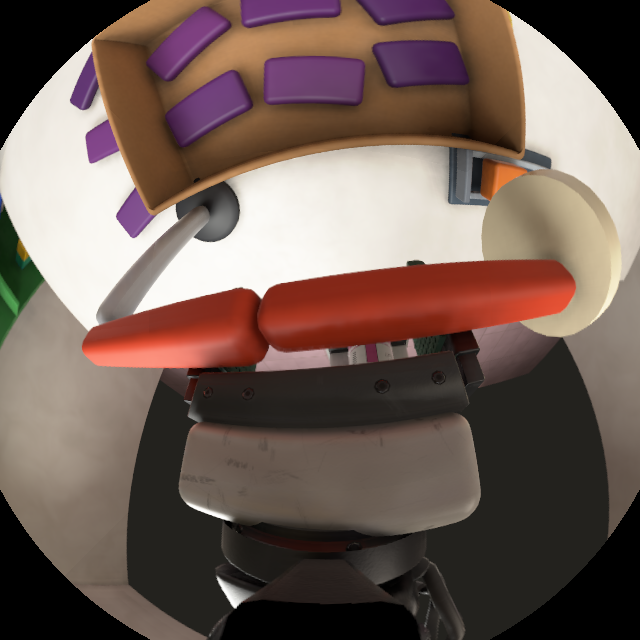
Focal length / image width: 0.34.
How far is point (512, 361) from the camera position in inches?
81.59

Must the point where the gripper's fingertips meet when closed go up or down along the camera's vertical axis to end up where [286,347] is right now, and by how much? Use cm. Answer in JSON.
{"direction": "down", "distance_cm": 2.3}

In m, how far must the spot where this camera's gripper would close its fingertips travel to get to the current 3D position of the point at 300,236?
0.217

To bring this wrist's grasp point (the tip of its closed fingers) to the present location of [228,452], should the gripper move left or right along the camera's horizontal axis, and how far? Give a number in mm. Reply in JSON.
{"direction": "left", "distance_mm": 32}

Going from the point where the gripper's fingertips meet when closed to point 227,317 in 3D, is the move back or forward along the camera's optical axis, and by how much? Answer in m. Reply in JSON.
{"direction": "back", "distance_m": 0.064}

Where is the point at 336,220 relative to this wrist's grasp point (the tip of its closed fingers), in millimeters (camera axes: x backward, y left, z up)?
(-162, -20, 130)

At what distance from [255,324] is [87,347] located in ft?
0.452

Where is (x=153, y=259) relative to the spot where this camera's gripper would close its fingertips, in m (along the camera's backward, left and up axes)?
(-0.033, 0.166, 0.045)

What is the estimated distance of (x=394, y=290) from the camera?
61 millimetres

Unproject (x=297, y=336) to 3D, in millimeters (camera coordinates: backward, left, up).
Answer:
(-68, 7, -5)

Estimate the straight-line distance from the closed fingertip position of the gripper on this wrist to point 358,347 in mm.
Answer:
907

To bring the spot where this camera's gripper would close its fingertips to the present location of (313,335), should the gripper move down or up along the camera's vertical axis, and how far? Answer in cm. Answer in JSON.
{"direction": "down", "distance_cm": 1.9}

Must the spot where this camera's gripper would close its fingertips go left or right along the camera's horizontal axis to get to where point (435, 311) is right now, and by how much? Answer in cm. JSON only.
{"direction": "right", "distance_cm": 3.1}

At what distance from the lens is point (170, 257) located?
0.188 metres

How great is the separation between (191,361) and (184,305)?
0.90 inches

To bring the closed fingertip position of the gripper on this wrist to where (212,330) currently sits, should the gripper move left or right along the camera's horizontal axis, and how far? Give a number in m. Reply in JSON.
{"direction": "left", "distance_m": 0.039}

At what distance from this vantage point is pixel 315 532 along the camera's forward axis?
34 mm

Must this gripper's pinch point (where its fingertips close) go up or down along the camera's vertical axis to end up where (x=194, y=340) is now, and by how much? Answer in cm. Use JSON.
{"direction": "down", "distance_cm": 2.1}

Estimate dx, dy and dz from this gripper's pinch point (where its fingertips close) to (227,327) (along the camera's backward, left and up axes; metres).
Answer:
(0.066, 0.033, -0.016)

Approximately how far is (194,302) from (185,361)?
0.081 feet
